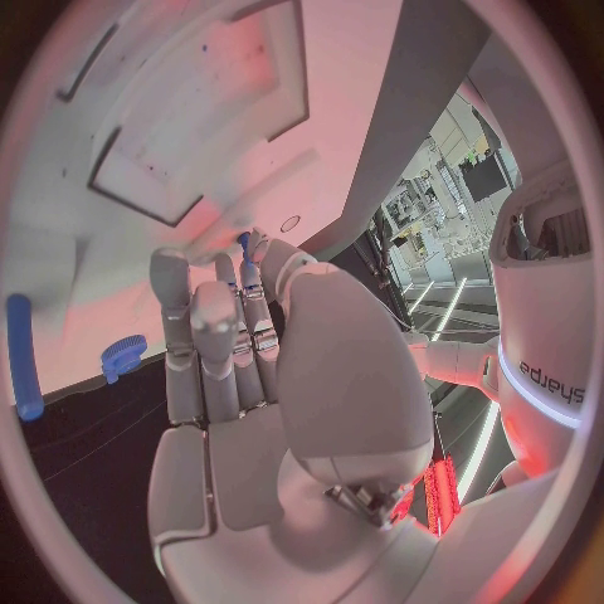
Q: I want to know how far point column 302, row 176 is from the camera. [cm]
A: About 11.7 cm.
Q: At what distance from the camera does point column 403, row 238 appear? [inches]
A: About 98.9 in.
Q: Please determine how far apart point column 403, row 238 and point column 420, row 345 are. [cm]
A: About 275.6 cm.
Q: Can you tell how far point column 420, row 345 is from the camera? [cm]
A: About 40.5 cm.
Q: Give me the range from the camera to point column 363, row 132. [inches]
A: About 4.1 in.
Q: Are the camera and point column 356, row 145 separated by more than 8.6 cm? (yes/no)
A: Yes.
